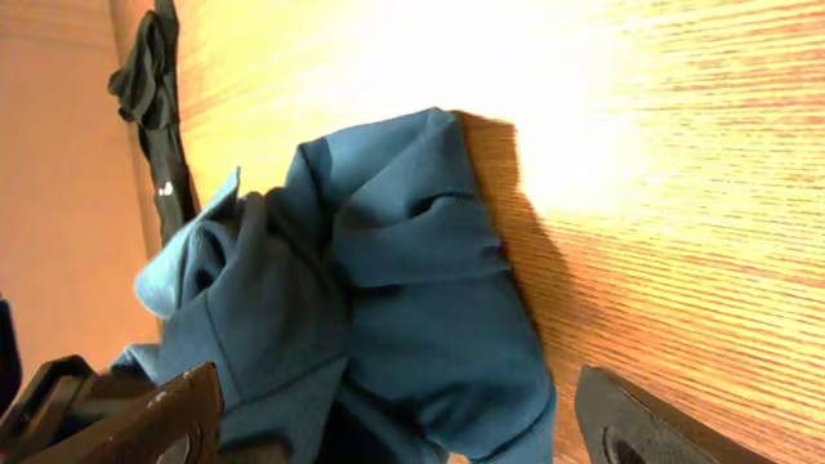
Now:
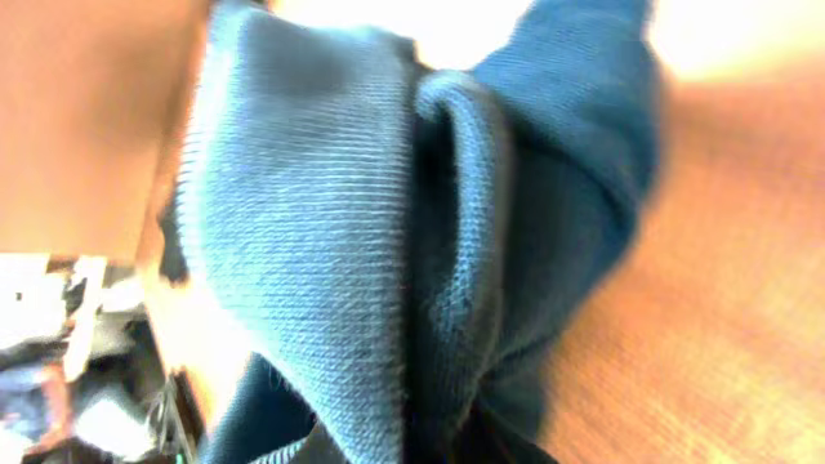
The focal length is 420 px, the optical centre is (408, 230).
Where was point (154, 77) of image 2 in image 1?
[117, 208]
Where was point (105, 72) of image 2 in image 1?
[74, 221]
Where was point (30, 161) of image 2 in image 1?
[41, 323]
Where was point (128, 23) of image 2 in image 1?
[77, 173]
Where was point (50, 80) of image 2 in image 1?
[31, 247]
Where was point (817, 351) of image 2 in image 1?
[586, 222]
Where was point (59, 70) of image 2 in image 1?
[35, 235]
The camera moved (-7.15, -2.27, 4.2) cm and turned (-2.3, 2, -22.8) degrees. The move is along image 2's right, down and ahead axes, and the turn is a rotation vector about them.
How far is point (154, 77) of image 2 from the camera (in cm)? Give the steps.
In image 1: (117, 208)
Lens distortion: small
With the camera's turn undone = (117, 208) rotated by (2.3, -2, 22.8) degrees = (129, 73)
Shift in x = 129 - 154 = -25 px
Pixels from centre = 129 - 408 = -279 px
Depth = (focal length · move right - pixels from centre · move ahead) / shift = (420 · (-7.15) - (-279) · 4.2) / (-25) = (-3003 - (-1171.8)) / (-25) = -1831.2 / (-25) = 73.2 cm
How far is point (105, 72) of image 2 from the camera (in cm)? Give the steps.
In image 1: (74, 221)
Lens distortion: small
With the camera's turn undone = (74, 221) rotated by (2.3, -2, 22.8) degrees = (81, 68)
Shift in x = 81 - 105 = -24 px
Pixels from centre = 81 - 408 = -327 px
Depth = (focal length · move right - pixels from centre · move ahead) / shift = (420 · (-7.15) - (-327) · 4.2) / (-24) = (-3003 - (-1373.4)) / (-24) = -1629.6 / (-24) = 67.9 cm
